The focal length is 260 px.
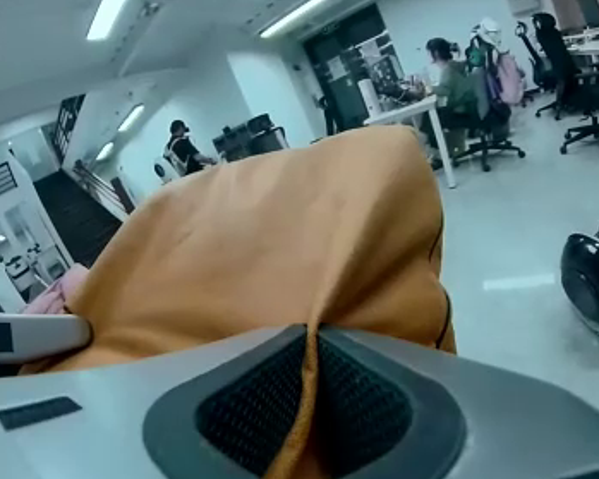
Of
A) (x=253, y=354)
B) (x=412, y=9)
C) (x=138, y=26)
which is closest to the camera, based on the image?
(x=253, y=354)

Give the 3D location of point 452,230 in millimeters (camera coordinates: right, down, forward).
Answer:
(935, -31, 1454)

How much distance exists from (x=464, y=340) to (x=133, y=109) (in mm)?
5724

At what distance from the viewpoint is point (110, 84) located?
274.8 centimetres

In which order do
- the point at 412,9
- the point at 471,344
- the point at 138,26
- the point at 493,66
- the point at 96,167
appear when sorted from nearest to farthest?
the point at 471,344 → the point at 493,66 → the point at 138,26 → the point at 412,9 → the point at 96,167

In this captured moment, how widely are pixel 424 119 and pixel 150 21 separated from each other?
10.037 ft

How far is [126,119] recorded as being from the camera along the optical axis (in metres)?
4.249

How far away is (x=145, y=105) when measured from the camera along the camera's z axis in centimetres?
421.2

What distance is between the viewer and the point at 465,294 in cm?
104.9

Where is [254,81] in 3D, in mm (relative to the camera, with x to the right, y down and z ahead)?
(-717, -2399, 3509)

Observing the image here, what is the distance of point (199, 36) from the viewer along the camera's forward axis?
3037 mm

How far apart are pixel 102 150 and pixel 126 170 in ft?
2.530

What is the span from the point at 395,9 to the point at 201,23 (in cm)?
311.7

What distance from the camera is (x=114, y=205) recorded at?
5010 millimetres

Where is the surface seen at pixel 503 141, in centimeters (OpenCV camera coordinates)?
(195.9, -87.7, 195.5)

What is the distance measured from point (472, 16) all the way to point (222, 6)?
3.782 meters

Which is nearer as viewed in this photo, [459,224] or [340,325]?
[340,325]

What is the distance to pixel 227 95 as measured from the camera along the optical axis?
344.4 centimetres

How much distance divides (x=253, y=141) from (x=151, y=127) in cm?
318.5

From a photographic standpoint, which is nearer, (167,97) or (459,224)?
(459,224)

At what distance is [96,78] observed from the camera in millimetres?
2529

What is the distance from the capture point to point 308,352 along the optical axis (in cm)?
10.7

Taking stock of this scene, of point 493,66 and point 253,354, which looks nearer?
point 253,354
